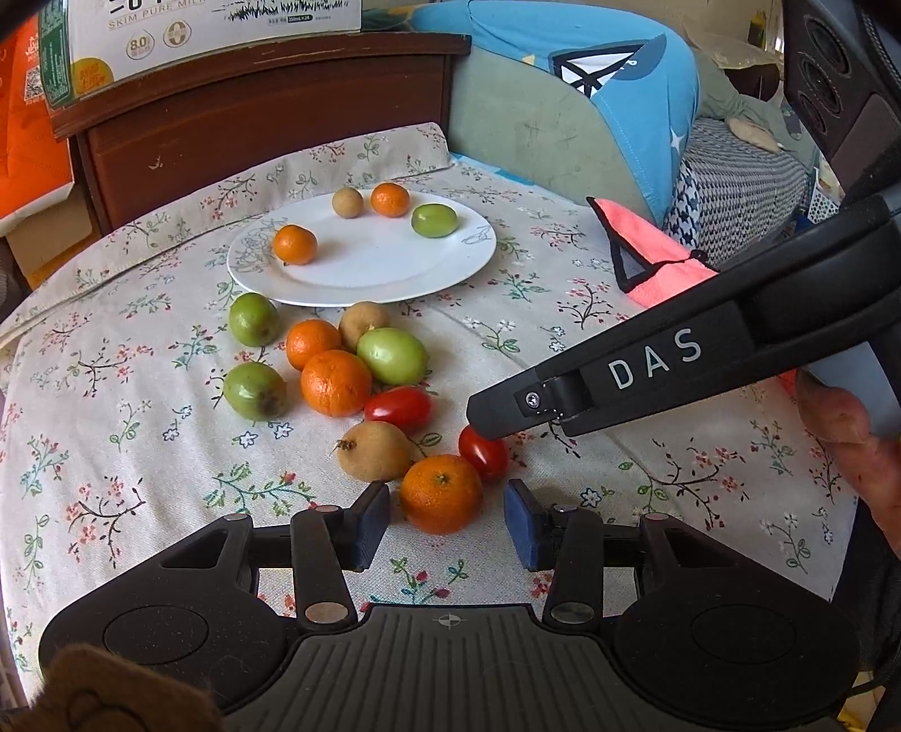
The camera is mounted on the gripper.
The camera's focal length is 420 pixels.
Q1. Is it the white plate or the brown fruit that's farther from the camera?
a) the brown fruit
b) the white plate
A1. b) the white plate

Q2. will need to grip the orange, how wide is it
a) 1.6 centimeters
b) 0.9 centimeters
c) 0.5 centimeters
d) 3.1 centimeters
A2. d) 3.1 centimeters

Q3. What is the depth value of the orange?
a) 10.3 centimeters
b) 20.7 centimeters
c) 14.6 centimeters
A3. c) 14.6 centimeters

